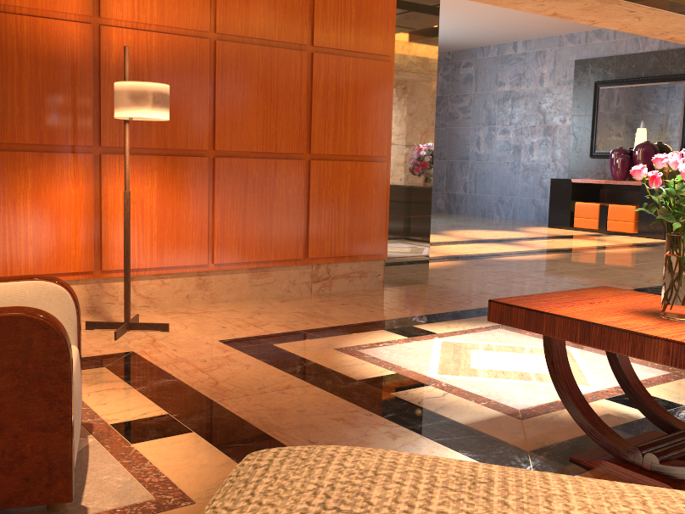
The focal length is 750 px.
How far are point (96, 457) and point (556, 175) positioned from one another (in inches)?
496

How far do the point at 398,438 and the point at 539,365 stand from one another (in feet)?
4.62

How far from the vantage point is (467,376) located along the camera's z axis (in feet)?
12.2

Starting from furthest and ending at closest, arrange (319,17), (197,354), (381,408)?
(319,17)
(197,354)
(381,408)

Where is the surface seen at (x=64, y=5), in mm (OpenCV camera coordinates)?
(-1693, -1528, 4520)

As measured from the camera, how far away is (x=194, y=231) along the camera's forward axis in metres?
5.20

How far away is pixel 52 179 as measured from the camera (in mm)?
4603

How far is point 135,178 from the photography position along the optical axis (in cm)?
491

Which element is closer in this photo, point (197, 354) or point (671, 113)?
point (197, 354)

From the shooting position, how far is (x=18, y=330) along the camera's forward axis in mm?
2037

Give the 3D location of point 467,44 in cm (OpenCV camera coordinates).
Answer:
(252, -428, 1514)

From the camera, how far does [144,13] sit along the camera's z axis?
4.81m

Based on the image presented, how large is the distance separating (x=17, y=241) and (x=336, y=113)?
99.0 inches

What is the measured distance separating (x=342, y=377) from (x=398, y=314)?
5.32 feet

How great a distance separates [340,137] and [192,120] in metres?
1.24

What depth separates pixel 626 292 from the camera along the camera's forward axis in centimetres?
310

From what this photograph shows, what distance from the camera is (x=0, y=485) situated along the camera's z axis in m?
2.08

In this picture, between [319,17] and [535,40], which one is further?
[535,40]

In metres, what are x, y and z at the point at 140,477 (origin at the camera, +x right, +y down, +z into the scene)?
(-0.65, 0.71, 2.43)

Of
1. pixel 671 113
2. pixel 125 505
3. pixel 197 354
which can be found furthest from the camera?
pixel 671 113

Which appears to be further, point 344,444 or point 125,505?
point 344,444

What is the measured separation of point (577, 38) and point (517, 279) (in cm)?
809

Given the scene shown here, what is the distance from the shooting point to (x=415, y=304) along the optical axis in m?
5.61
